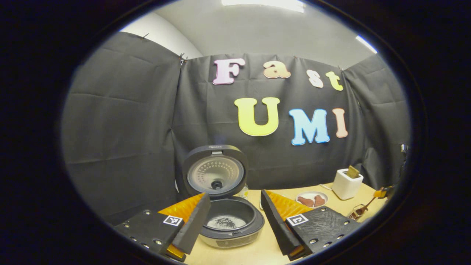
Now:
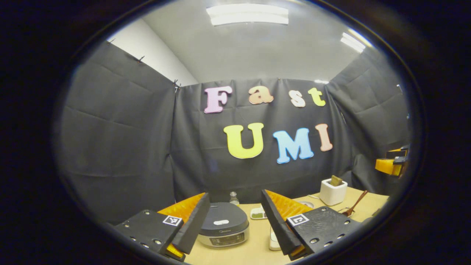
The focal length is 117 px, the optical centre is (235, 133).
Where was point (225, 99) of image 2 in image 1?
[237, 71]
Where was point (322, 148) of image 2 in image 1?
[338, 134]
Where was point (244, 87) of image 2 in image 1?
[258, 61]
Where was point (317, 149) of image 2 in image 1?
[333, 135]
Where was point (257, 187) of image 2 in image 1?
[268, 170]
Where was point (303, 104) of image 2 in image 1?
[321, 85]
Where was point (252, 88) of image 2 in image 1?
[267, 62]
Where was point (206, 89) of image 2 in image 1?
[215, 61]
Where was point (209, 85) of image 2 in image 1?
[219, 57]
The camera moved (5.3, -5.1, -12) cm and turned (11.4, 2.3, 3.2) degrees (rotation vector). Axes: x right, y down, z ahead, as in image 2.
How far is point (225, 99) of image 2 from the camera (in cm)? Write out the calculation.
In image 1: (237, 71)
Lens distortion: too large to triangulate
Estimated depth ~ 117.1 cm
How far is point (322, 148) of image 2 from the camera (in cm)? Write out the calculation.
In image 1: (338, 134)
Lens distortion: too large to triangulate
Estimated depth ~ 91.3 cm
